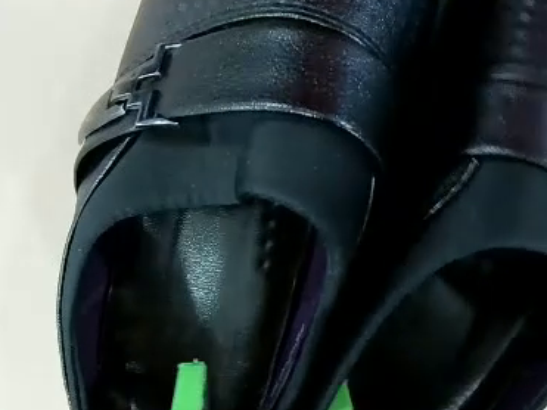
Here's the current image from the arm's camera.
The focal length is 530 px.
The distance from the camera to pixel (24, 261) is 21.2 cm.
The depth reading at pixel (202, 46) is 11.5 cm.
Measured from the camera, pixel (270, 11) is 11.4 cm away.
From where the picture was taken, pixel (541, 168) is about 10.5 cm away.
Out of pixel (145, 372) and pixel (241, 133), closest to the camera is pixel (241, 133).
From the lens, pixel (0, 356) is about 22.6 cm away.
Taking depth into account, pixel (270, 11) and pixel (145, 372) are 9.8 cm apart.
